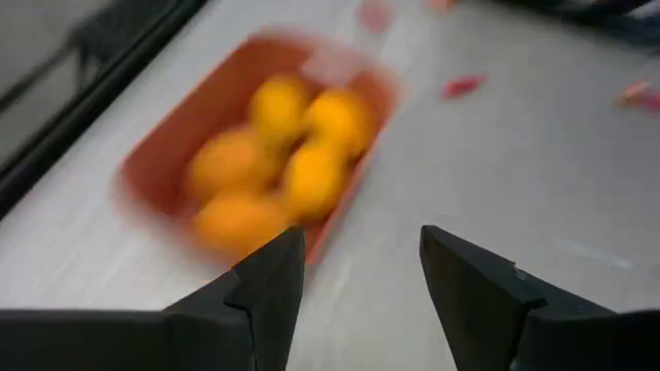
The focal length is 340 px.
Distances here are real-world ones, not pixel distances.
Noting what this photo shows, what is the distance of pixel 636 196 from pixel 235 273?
0.438 metres

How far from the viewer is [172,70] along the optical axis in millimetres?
364

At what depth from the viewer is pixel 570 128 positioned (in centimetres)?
38.6

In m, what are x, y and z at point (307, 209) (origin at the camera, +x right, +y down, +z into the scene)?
(-0.020, 0.016, 0.261)

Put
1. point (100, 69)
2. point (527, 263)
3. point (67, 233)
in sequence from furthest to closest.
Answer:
point (100, 69) → point (527, 263) → point (67, 233)

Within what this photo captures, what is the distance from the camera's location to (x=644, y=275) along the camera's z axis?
30.4cm

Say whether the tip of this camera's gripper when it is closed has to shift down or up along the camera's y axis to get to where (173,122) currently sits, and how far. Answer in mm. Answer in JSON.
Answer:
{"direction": "up", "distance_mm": 68}

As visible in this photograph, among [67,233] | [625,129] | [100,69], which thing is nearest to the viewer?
[67,233]

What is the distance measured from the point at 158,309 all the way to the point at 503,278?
0.842ft

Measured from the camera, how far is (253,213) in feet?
0.773

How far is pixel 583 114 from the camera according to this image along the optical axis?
0.399m

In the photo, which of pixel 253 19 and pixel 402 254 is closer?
pixel 402 254

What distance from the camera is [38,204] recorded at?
0.278m

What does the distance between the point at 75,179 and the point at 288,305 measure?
0.992ft

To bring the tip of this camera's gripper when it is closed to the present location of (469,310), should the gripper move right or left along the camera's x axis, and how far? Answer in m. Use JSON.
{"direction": "right", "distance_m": 0.021}

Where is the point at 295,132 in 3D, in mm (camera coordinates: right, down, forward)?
(-33, -50, 299)

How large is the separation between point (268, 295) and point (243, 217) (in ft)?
0.566

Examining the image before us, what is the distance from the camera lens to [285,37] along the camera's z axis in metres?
0.298

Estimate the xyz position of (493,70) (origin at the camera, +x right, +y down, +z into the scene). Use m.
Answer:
(0.204, -0.150, 0.421)

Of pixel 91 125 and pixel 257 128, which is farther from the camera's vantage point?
pixel 91 125

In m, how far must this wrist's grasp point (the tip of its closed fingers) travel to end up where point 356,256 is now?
0.181

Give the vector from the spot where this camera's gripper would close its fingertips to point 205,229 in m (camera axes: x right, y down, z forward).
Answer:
(-0.100, 0.010, 0.126)

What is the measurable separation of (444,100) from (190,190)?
29.0cm

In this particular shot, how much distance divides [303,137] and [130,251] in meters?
0.172

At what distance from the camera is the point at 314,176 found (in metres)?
0.263

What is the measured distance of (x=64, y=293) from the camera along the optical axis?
0.248 metres

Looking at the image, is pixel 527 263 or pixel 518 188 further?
pixel 518 188
